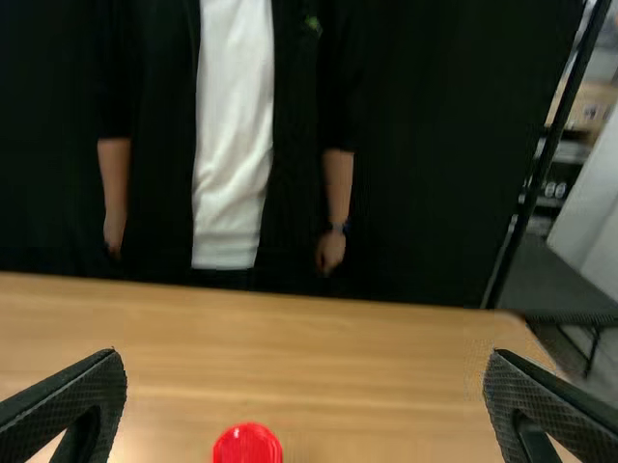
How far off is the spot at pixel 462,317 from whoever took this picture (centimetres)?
Roughly 70.4 centimetres.
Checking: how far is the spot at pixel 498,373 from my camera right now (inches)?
About 3.4 inches from the camera.
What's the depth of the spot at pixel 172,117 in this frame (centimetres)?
Maybe 64.2 centimetres.
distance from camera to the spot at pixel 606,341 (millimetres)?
Roughly 1651 millimetres from the viewpoint.
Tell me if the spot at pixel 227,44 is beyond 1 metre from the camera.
nope
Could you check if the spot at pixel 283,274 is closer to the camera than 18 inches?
nope
